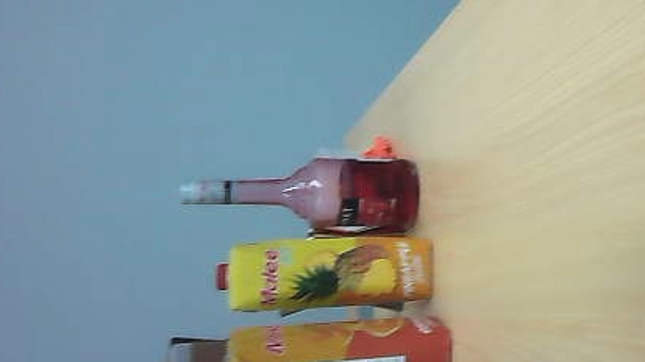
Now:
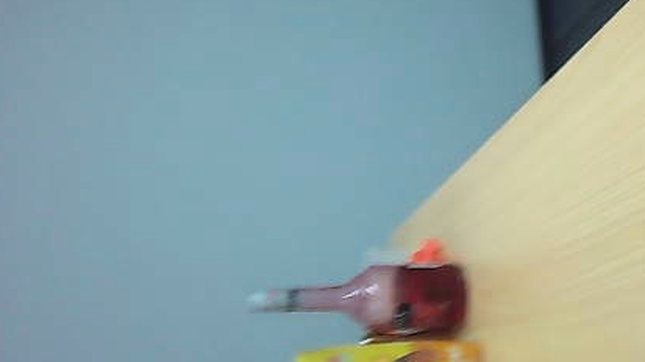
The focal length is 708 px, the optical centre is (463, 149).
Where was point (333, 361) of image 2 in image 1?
[271, 255]
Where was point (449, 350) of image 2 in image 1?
[398, 245]
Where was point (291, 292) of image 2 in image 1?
[227, 184]
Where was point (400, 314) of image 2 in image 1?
[347, 210]
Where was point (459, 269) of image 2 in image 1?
[413, 163]
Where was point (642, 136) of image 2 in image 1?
out of view
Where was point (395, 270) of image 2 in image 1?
[343, 164]
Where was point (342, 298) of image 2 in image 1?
[283, 192]
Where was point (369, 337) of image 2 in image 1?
[314, 234]
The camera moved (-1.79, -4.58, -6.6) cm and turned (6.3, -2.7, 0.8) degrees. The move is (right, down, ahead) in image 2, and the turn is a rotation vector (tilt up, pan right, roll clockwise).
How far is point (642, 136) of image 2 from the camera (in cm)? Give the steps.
In image 1: out of view, so can't triangulate
Depth by eye ~ 56.1 cm
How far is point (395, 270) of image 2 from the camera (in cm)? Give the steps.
In image 1: (343, 164)
Lens distortion: small
With the camera's turn undone = (343, 164) rotated by (-6.3, 2.7, -0.8) degrees = (377, 243)
Shift in y = 243 - 270 = -27 px
Pixels from centre = 243 - 149 = 94 px
Depth = (focal length * move down - pixels from centre * move ahead) / shift = (708 * (-4.58) - 94 * (-6.6)) / (-27) = (-3242.64 - (-620.4)) / (-27) = -2622.24 / (-27) = 97.1 cm
